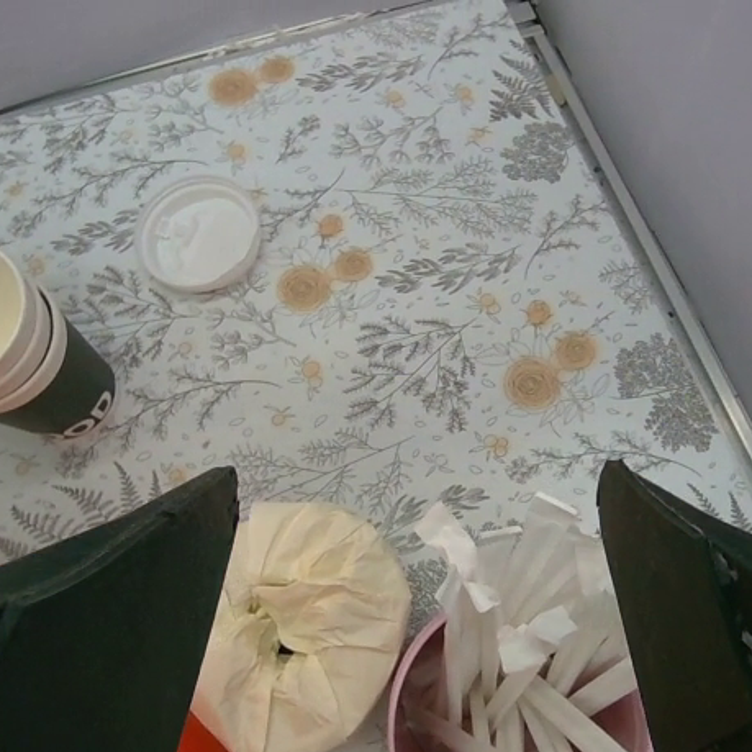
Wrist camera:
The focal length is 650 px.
Do you know how wide the white lid is in centimeters? Use a full sentence. To grasp the white lid, the gripper must open about 9.1 cm.
Depth reading at the white lid in centimeters? Use a full sentence. Along the camera's viewing axis, the white lid is 48.2 cm out.
